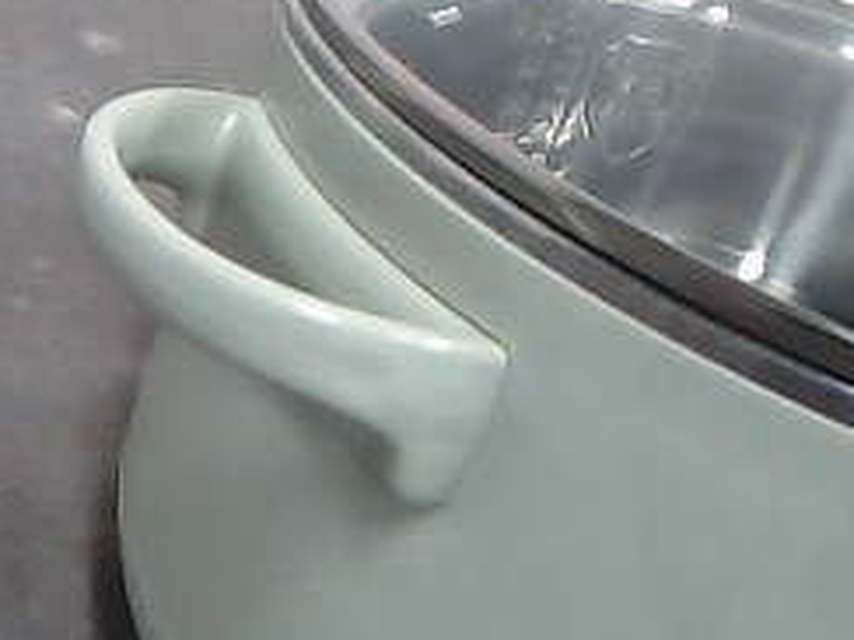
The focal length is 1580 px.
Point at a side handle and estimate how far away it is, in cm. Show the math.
Position in the image: (271, 281)
Edge pixels: (104, 106), (461, 467)
Size in the image = √((461 − 104)² + (467 − 106)²) = 508 px
Actual size ≈ 7.1 cm
Distance from the camera = focal length × actual size / size in the image = 1580 × 7.1 / 508 = 22.1 cm
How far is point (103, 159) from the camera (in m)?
0.214
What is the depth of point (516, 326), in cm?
20.3
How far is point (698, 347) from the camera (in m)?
0.190
